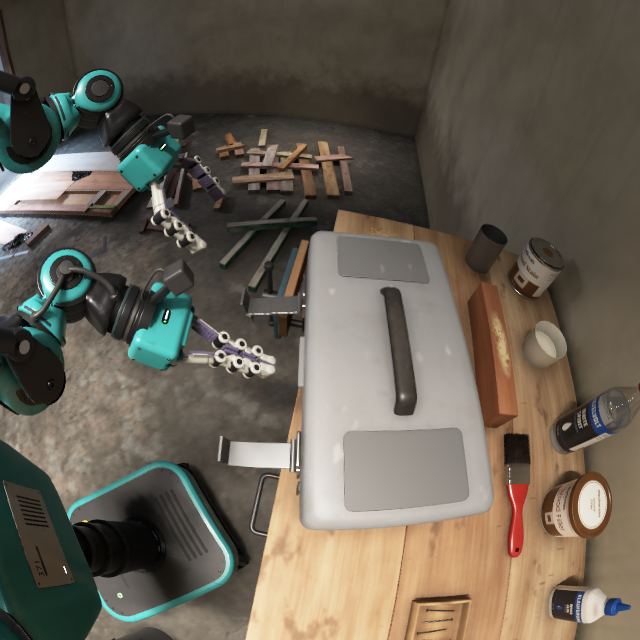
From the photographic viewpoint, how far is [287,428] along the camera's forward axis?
4.155ft

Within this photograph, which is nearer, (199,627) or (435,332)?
(435,332)

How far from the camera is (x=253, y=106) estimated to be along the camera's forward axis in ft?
10.028

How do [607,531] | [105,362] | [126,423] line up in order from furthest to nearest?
[105,362] → [126,423] → [607,531]

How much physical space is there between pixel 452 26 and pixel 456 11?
0.155 metres

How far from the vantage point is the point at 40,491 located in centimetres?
35.9

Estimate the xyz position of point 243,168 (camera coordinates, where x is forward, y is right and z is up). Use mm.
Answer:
(2365, -625, 1238)

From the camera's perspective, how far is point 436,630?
0.288 metres

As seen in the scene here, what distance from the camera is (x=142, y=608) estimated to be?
0.607 m

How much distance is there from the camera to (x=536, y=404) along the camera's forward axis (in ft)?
1.708

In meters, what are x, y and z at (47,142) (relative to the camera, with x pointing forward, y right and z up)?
(0.213, -0.288, 0.187)

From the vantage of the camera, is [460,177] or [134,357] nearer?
[134,357]

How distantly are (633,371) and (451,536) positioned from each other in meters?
0.459

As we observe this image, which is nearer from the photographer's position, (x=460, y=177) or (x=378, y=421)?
(x=378, y=421)

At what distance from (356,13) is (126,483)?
382.1cm

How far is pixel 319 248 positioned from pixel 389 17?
128.80 inches

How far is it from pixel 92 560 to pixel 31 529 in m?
0.252

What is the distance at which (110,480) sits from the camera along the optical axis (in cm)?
103.0

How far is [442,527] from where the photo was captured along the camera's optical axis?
15.47 inches

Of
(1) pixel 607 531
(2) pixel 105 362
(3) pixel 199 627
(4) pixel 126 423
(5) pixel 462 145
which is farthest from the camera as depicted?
(5) pixel 462 145

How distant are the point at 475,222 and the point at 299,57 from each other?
2.726 metres

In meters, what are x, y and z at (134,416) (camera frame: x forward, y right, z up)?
(1.209, -0.821, -0.427)

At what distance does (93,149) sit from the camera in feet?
8.652
